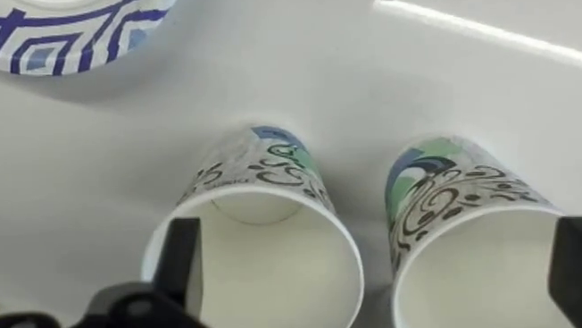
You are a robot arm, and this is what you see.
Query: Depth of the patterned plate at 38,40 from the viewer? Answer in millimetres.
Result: 306mm
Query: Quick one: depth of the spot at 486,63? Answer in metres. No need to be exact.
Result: 0.34m
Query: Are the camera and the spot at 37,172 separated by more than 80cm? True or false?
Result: False
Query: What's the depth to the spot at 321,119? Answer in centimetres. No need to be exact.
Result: 35cm
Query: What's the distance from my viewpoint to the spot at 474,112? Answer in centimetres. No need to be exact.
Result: 35cm
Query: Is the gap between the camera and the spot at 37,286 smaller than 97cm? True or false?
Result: True
